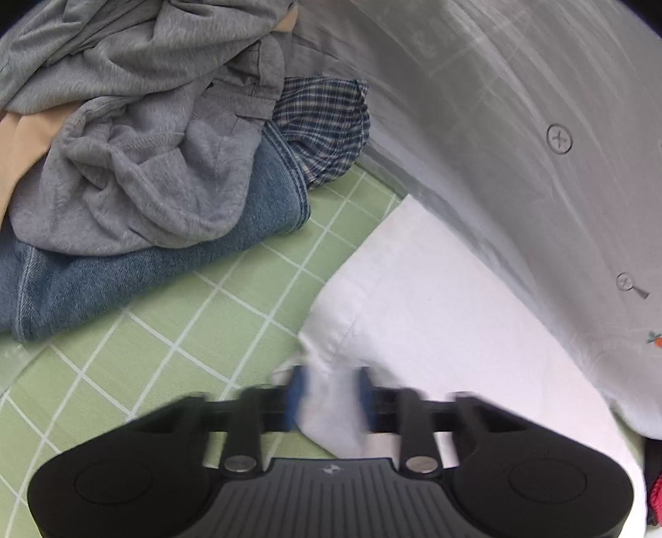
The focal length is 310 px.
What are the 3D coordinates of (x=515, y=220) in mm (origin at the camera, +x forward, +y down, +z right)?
(275, -80, 195)

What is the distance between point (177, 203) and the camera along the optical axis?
13.8 cm

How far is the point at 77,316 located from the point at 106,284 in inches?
1.03

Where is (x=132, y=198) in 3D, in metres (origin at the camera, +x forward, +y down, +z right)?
(0.122, -0.049, -0.099)

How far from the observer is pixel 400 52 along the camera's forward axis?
214 mm

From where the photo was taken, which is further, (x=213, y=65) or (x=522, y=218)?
(x=522, y=218)

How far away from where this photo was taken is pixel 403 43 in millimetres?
204

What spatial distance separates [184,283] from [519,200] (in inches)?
12.06

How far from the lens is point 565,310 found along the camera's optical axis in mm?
304

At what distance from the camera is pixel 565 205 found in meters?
0.23

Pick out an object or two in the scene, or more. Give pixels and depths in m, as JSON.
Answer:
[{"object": "green gridded mat", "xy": [174, 331], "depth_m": 0.156}]

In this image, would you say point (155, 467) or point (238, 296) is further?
point (238, 296)

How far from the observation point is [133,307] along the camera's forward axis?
5.93 inches

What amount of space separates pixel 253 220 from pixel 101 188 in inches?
3.82

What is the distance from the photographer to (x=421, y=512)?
0.04 m

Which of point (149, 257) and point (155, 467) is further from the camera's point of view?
point (149, 257)

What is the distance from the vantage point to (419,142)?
0.28 metres

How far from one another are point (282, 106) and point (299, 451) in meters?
0.26
